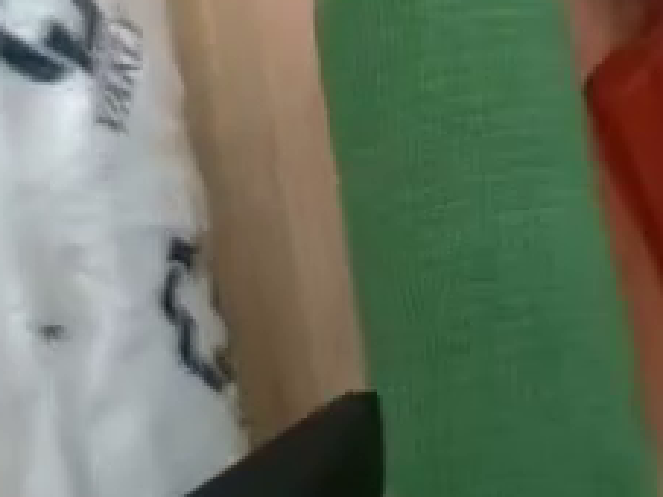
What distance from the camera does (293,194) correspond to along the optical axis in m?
0.17

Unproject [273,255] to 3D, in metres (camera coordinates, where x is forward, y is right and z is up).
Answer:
(0.167, -0.009, -0.001)

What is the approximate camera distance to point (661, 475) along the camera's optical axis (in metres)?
0.15

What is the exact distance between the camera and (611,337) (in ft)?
0.40

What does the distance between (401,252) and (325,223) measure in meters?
0.04

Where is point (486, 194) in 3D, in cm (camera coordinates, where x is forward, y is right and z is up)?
(12.0, 2.0, 0.7)

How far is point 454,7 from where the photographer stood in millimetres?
124

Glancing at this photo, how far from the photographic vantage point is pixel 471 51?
12.3 cm

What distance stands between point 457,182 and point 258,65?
0.205ft

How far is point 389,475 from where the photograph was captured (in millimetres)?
122

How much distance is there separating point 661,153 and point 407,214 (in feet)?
0.14

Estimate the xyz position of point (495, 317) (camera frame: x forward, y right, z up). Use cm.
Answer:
(11.7, 2.1, -0.9)

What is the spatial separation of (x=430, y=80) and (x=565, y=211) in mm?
25

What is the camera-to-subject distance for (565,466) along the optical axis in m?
0.12

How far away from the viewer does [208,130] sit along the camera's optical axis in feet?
0.56

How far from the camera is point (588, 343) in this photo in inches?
4.68
